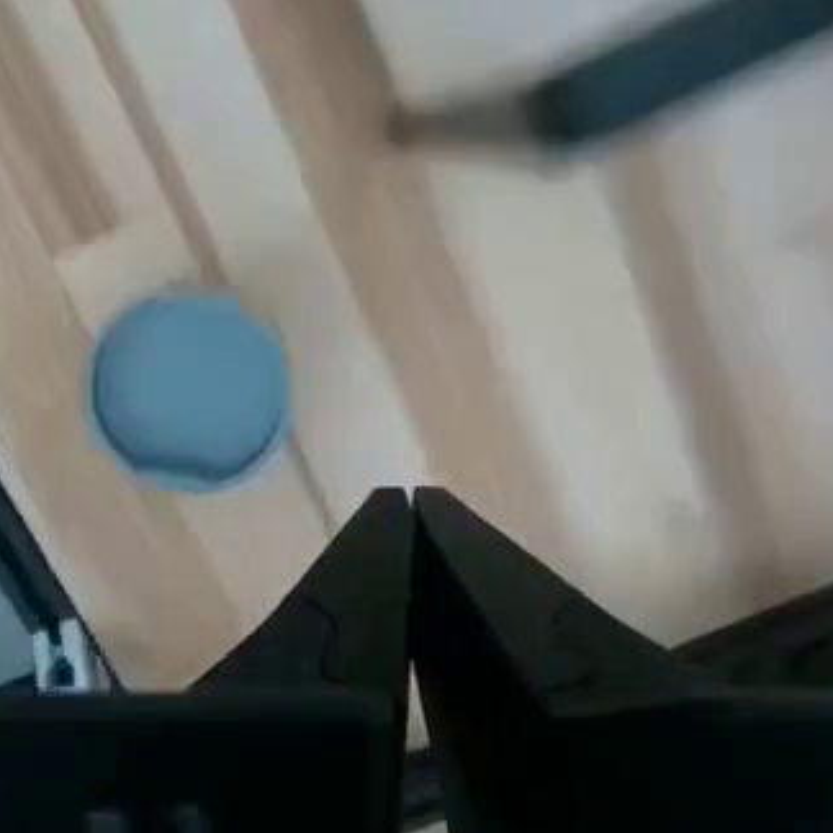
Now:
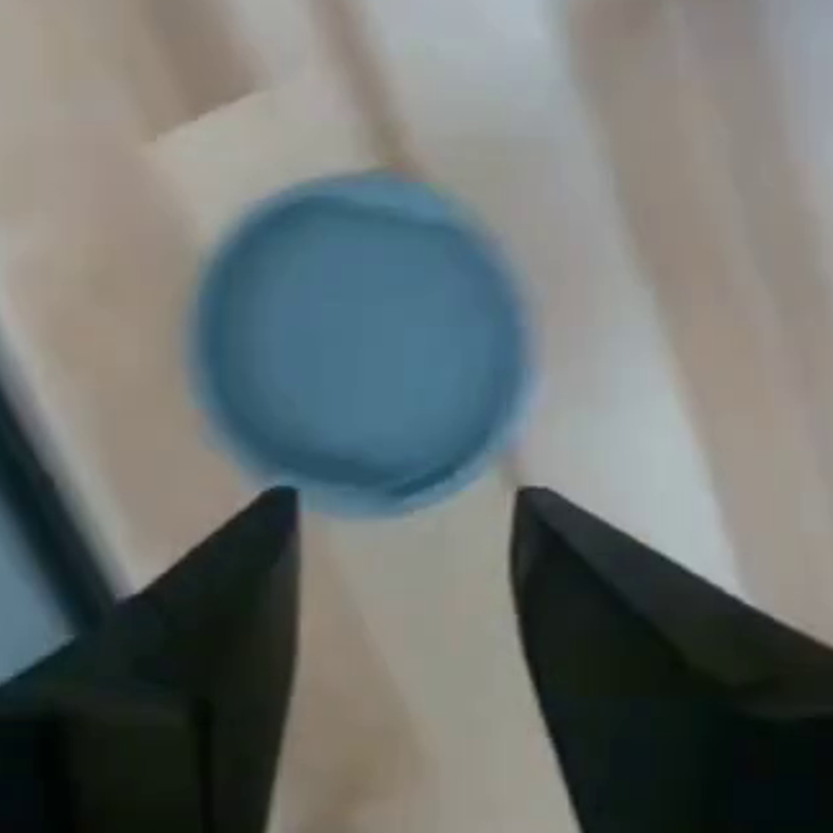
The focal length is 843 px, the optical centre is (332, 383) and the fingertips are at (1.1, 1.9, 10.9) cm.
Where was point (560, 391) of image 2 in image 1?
[319, 407]
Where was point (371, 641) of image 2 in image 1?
[214, 576]
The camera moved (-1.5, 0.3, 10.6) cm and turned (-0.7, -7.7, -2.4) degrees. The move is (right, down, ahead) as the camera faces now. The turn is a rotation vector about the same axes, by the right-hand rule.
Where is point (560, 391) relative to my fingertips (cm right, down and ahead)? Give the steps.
Match in image 1: (319, 407)
Lens distortion: small
Without the rotation = (319, 407) rotated by (0.7, 7.7, 2.4) degrees = (432, 399)
Shift in x = 432 − 560 = -128 px
Pixels from centre = 432 − 332 = 100 px
Depth = (focal length × move right − pixels from centre × move ahead) ÷ shift = (843 × (-1.5) − 100 × 10.6) ÷ (-128) = (-1264.5 − 1060) ÷ (-128) = -2324.5 ÷ (-128) = 18.2 cm
Right of the camera = (x − centre x) × depth ÷ focal length = (560 − 332) × 18.2 ÷ 843 = 4.9 cm
Down from the camera = (y − centre y) × depth ÷ focal length = (391 − 383) × 18.2 ÷ 843 = 0.2 cm
Offset = (right, down, depth) − fingertips = (4.9, 0.2, 18.2) − (1.1, 1.9, 10.9) = (3.8, -1.7, 7.3) cm
Between the fingers? no
